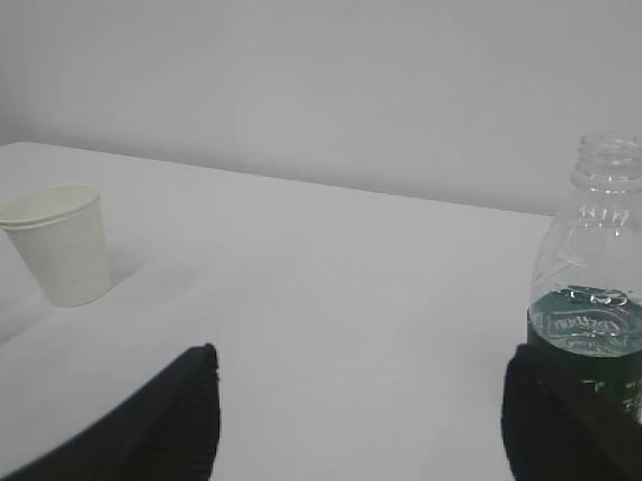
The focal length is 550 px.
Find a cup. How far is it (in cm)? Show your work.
Location: (58, 246)
Opposite edges: (45, 189), (73, 306)
Size in pixels = √((73 − 45)² + (306 − 189)²) = 120 px
Real size ≈ 10.1 cm
Depth = focal length × real size / size in pixels = 550 × 10.1 / 120 = 46.3 cm
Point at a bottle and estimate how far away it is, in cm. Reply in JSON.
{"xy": [598, 303], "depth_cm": 24.7}
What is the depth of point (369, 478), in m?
0.290
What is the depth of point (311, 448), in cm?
31.0
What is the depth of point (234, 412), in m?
0.337
